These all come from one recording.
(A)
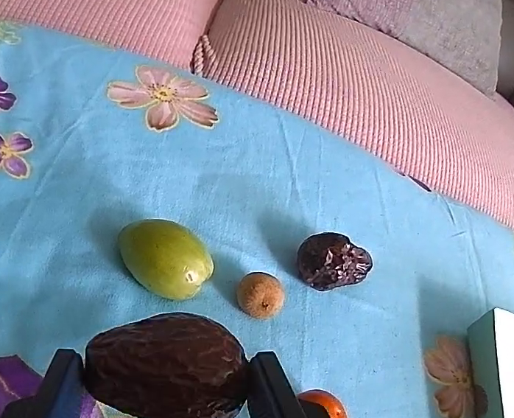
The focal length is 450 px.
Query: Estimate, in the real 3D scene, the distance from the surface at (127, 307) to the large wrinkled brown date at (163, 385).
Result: 11.9 centimeters
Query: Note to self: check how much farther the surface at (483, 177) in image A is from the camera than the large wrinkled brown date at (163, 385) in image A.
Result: 42.6 centimeters
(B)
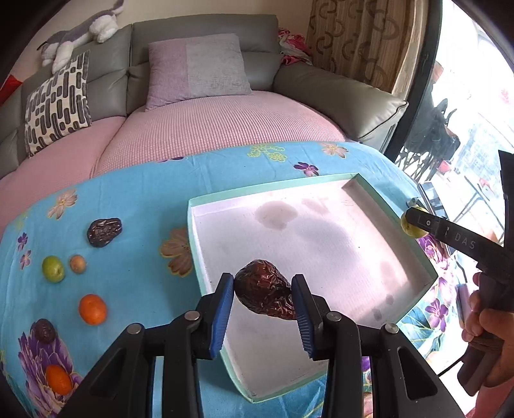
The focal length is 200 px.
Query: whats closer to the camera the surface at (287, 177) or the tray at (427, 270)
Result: the tray at (427, 270)
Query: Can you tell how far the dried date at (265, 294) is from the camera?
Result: 10.4 centimeters
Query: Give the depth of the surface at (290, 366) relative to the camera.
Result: 15.2 centimeters
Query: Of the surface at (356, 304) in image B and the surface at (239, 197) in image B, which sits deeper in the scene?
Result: the surface at (239, 197) in image B
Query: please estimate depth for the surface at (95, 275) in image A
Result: 22.1 centimeters
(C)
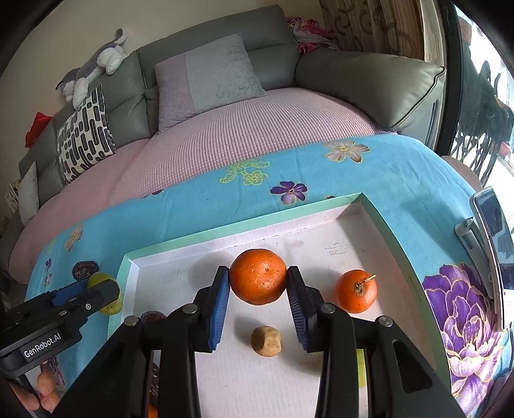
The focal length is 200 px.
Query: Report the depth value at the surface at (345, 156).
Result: 27.7 centimeters
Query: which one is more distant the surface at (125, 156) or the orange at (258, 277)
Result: the surface at (125, 156)
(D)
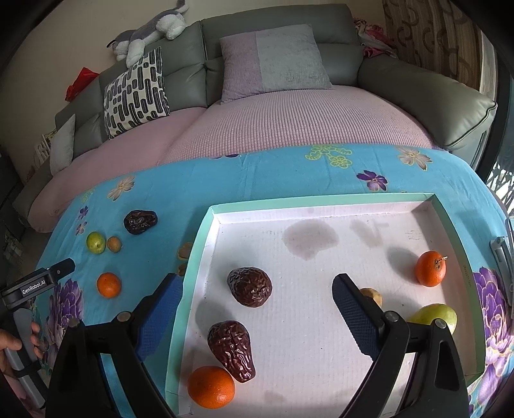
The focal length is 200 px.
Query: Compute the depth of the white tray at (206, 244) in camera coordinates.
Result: 21.0 centimeters
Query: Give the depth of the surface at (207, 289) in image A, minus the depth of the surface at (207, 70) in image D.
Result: -47.3 centimeters
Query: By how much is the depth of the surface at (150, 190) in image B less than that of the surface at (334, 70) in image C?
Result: 18.7 centimeters
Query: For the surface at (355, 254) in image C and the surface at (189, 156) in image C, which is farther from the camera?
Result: the surface at (189, 156) in image C
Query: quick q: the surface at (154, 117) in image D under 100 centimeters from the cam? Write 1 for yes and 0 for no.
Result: 1
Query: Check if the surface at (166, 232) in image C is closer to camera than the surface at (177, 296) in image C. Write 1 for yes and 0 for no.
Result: 0
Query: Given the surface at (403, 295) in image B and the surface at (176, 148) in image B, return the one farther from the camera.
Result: the surface at (176, 148) in image B
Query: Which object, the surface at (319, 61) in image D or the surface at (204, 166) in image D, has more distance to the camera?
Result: the surface at (319, 61) in image D
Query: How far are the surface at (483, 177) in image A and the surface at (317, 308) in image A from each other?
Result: 37.9 centimeters
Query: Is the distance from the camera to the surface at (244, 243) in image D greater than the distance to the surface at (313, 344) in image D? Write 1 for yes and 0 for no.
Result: 1
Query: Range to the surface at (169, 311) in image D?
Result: 8.9 centimeters
